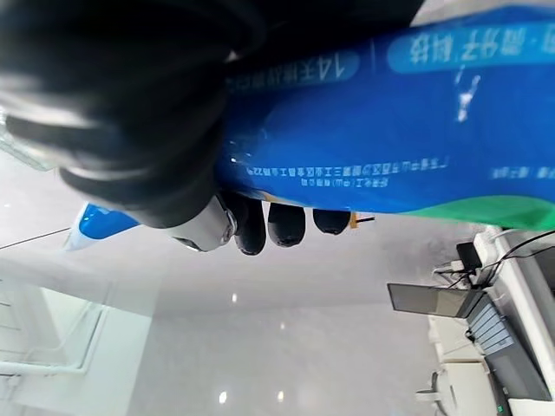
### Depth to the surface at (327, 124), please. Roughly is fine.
roughly 8 centimetres

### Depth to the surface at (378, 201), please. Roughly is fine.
roughly 8 centimetres

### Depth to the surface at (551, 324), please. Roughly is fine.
roughly 65 centimetres

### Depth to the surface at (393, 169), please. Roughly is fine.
roughly 8 centimetres

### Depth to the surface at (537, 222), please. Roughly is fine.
roughly 8 centimetres

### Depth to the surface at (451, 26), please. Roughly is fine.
roughly 6 centimetres

